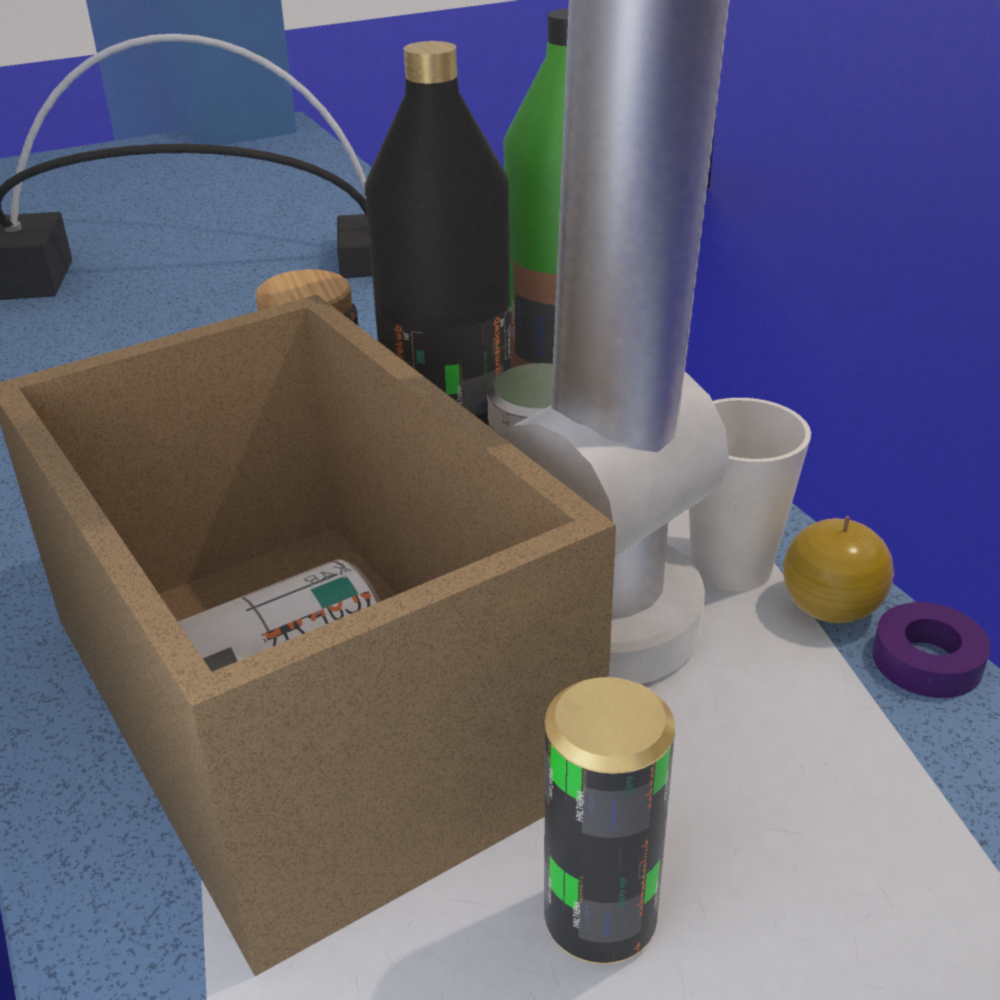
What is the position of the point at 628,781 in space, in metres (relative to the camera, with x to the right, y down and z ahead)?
(0.051, 0.111, 0.460)

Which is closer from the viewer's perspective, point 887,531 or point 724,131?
point 887,531

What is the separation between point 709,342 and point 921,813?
1.959 meters

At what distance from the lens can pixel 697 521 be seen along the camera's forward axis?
73.2 cm

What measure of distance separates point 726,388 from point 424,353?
5.467 ft

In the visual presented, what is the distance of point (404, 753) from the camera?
51.5cm

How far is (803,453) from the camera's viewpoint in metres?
0.695

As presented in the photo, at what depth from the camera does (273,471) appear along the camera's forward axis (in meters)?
0.758

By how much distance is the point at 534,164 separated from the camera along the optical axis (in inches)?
29.45

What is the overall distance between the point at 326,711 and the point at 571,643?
5.01 inches

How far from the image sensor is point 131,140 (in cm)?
154.3

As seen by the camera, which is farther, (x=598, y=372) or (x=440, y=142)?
(x=440, y=142)

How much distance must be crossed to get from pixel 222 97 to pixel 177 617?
96.9cm

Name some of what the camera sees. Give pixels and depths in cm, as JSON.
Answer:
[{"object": "can", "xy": [605, 816], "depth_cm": 47.1}]

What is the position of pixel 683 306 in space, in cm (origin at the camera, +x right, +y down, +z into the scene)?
(9.0, -9.5, 57.5)

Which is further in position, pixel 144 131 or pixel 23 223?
pixel 144 131

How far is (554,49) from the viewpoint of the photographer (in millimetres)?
733

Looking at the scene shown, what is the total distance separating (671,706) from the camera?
66.6cm
